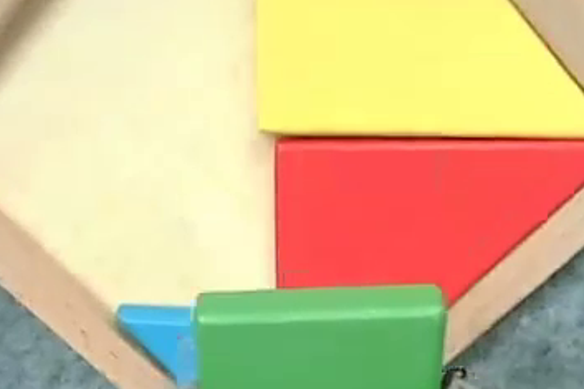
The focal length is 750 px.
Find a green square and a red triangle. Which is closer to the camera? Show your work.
Green square: at (321, 383), depth: about 11.6 cm
Red triangle: at (422, 219), depth: about 15.1 cm
Comparison: 11.6 < 15.1
Closer to the camera: green square
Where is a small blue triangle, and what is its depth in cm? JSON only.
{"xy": [157, 343], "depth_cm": 16.2}
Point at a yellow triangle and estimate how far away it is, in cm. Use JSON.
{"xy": [406, 17], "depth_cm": 13.9}
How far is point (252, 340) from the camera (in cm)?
11.3
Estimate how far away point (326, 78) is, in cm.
14.3
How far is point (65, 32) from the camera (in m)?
0.15
